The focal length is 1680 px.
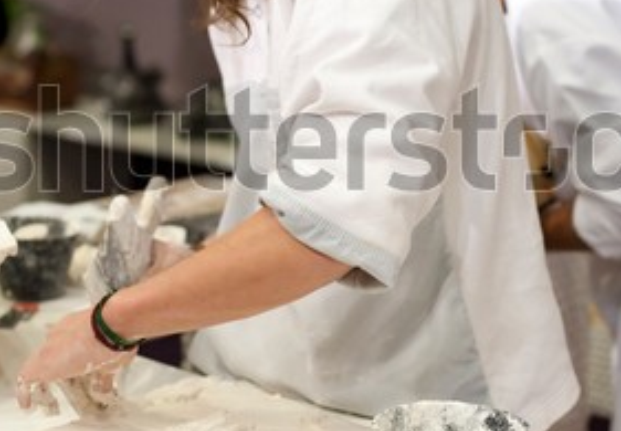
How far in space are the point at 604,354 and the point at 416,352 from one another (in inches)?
97.7

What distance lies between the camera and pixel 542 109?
244 centimetres

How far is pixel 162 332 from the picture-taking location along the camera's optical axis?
5.49 feet

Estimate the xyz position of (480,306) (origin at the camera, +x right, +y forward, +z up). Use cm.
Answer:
(19, 184, -10)

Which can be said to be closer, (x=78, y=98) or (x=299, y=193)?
(x=299, y=193)

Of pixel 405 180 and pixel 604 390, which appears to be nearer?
pixel 405 180

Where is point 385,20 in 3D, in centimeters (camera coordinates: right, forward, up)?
(7, 156, 18)

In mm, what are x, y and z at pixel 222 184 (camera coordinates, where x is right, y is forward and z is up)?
(-157, 2976, 55)

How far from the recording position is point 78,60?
20.6ft

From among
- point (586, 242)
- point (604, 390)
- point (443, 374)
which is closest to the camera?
point (443, 374)

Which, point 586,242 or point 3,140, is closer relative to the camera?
point 586,242

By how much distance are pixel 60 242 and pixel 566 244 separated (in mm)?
761

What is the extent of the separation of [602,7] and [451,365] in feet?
2.37

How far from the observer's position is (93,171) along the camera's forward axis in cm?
611

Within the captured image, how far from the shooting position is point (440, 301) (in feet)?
5.98

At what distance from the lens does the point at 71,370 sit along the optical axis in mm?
1732

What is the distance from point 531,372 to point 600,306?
2.73 ft

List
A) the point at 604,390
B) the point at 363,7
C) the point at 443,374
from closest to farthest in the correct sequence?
the point at 363,7, the point at 443,374, the point at 604,390

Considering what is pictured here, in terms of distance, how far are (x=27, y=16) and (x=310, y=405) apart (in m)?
4.44

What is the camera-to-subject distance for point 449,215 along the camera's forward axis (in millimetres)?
1795

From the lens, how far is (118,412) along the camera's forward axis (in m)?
1.82

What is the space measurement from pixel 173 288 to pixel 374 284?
20cm

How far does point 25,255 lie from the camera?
2335mm
